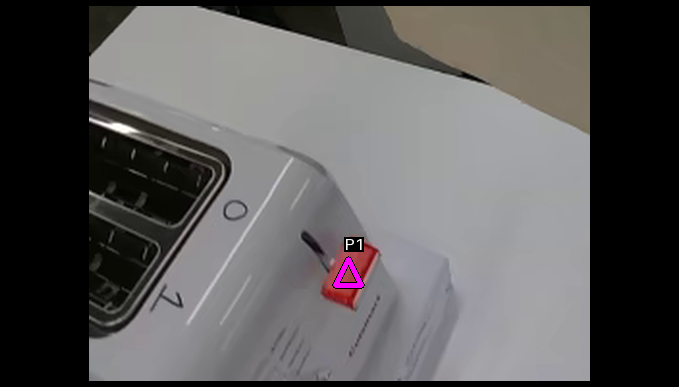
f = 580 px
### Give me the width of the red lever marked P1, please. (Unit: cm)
approx. 2.0 cm

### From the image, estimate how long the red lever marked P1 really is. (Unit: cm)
approx. 3.6 cm

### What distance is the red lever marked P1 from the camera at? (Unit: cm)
approx. 32.3 cm

